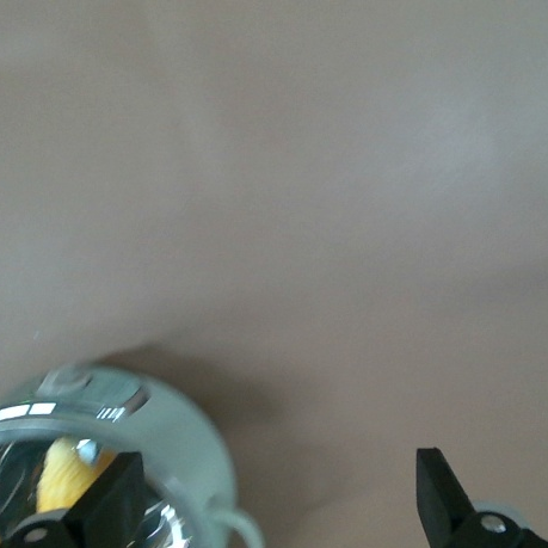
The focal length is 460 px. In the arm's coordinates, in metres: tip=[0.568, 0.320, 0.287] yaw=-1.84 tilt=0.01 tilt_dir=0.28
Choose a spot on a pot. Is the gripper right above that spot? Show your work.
Pot: at (174, 435)
Where the gripper would land: (300, 317)
Offset right in the picture ≈ -0.101 m
Offset up in the picture ≈ -0.080 m
Picture right, in the arm's axes = (cos(yaw), sin(yaw)) = (cos(-1.84), sin(-1.84)) = (-0.266, -0.964)
Picture up, in the arm's axes = (-sin(yaw), cos(yaw)) = (0.964, -0.266)
Move = offset right × picture right + offset up × picture up = -0.101 × (-0.266, -0.964) + (-0.080) × (0.964, -0.266) = (-0.050, 0.119) m
Goal = tip + move = (0.568, 0.320) + (-0.050, 0.119) = (0.518, 0.439) m
Distance to move = √((-0.050)² + 0.119²) = 0.129 m
Lined up (within 0.02 m)? 0.129 ≥ 0.02, so no
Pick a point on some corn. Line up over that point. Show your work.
Corn: at (59, 473)
Where the gripper would land: (300, 317)
Offset right in the picture ≈ -0.176 m
Offset up in the picture ≈ -0.091 m
Picture right, in the arm's axes = (cos(yaw), sin(yaw)) = (cos(-1.84), sin(-1.84)) = (-0.266, -0.964)
Picture up, in the arm's axes = (-sin(yaw), cos(yaw)) = (0.964, -0.266)
Move = offset right × picture right + offset up × picture up = -0.176 × (-0.266, -0.964) + (-0.091) × (0.964, -0.266) = (-0.041, 0.194) m
Goal = tip + move = (0.568, 0.320) + (-0.041, 0.194) = (0.527, 0.514) m
Distance to move = √((-0.041)² + 0.194²) = 0.198 m
Lined up to begin with (within 0.02 m)? 0.198 ≥ 0.02, so no
